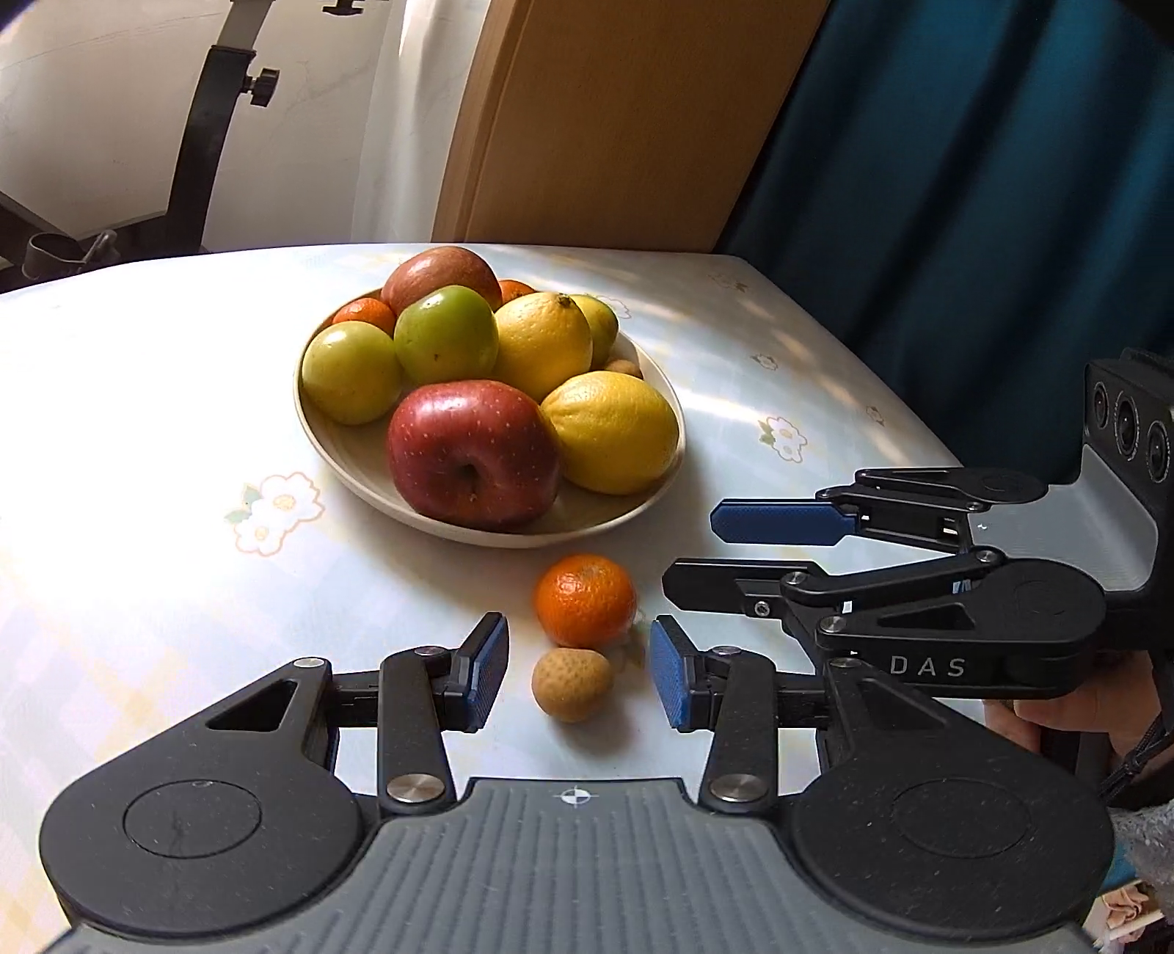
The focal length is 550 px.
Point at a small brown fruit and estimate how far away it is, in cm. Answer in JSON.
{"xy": [571, 685], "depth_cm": 17.3}
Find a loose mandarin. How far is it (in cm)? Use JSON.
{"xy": [584, 600], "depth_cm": 19.1}
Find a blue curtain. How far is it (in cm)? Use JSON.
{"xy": [954, 184], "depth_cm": 39.3}
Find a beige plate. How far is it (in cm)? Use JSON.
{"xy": [469, 533], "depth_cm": 19.7}
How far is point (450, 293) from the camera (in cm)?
21.3
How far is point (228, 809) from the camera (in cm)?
4.9
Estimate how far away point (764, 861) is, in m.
0.047
